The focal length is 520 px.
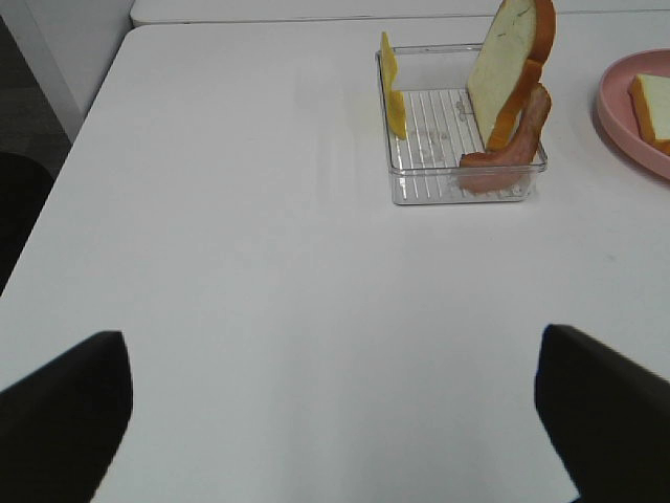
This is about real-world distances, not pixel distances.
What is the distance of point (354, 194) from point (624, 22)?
0.455 meters

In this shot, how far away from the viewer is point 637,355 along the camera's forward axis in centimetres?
37.5

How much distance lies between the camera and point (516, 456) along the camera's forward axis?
0.333 meters

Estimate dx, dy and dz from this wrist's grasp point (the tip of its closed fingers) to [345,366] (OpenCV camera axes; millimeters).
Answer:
(10, 68, 254)

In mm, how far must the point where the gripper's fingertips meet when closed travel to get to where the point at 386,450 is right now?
246

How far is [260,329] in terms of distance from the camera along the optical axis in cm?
39.7

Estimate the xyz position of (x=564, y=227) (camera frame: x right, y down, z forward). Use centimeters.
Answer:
(20.3, 0.0, 45.4)

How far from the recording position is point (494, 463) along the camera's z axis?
33.0 cm

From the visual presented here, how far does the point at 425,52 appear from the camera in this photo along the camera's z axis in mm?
575

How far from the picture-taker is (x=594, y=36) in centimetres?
64.6

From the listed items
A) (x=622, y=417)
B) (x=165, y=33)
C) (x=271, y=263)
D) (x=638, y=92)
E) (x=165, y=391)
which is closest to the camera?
(x=622, y=417)

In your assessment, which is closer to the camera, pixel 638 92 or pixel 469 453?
pixel 469 453

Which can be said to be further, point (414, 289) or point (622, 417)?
point (414, 289)

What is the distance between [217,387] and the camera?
1.208 feet

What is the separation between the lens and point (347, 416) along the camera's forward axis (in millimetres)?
352

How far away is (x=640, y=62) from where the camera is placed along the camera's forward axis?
566 mm

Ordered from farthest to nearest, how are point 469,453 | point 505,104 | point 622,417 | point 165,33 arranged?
point 165,33
point 505,104
point 469,453
point 622,417

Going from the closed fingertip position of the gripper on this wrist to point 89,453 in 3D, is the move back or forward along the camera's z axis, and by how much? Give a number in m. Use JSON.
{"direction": "back", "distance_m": 0.019}

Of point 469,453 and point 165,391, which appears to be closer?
point 469,453

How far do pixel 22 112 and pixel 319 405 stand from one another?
182.9 centimetres

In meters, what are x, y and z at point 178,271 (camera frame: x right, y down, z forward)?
(-0.129, 0.036, 0.434)

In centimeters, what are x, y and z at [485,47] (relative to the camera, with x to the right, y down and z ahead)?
(15.6, -18.5, 53.4)

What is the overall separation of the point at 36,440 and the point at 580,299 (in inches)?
15.88

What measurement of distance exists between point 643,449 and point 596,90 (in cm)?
58.3

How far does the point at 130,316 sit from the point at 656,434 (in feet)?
1.276

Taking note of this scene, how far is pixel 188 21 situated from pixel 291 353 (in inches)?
20.18

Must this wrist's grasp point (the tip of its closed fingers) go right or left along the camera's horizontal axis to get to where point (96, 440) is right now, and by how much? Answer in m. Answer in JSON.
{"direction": "left", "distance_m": 0.047}
